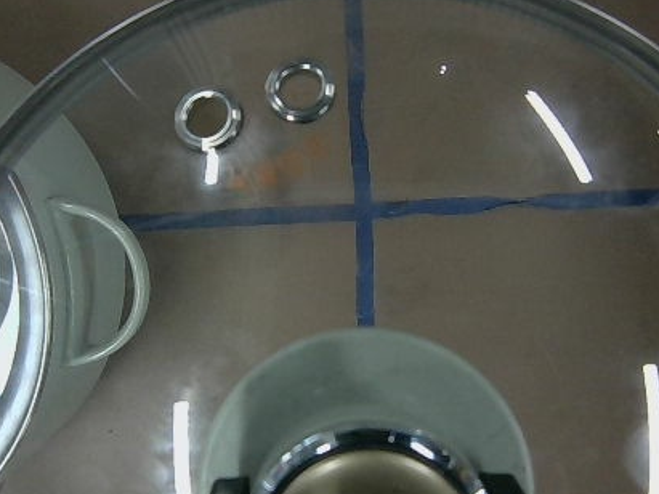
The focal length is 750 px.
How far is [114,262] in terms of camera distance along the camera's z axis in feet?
1.169

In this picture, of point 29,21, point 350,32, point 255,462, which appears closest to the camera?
point 255,462

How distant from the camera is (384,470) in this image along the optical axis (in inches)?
5.08

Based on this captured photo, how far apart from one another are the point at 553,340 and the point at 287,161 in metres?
0.187

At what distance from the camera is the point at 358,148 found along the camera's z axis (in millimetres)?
408

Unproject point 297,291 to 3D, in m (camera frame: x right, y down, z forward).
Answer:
(-0.019, 0.026, 0.434)

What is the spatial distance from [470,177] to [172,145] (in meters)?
0.164

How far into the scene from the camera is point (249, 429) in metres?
0.151

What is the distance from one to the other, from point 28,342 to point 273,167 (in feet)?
0.533

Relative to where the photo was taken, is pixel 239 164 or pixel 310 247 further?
pixel 310 247

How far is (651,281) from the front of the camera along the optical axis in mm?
419

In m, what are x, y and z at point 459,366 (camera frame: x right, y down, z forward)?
(0.026, 0.024, 0.152)

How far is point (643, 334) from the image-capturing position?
1.380ft

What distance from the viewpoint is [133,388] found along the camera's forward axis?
44.1cm

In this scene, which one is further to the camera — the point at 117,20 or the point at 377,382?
the point at 117,20

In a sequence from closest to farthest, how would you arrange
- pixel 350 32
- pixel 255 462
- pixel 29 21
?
1. pixel 255 462
2. pixel 350 32
3. pixel 29 21

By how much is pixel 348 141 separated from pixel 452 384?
270mm

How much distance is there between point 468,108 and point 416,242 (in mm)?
86

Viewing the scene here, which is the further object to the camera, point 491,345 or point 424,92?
point 491,345

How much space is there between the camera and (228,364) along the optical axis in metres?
0.435

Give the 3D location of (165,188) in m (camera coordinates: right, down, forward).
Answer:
(-0.087, -0.031, 0.393)

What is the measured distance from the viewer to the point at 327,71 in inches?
15.73

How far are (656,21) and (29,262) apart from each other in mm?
352
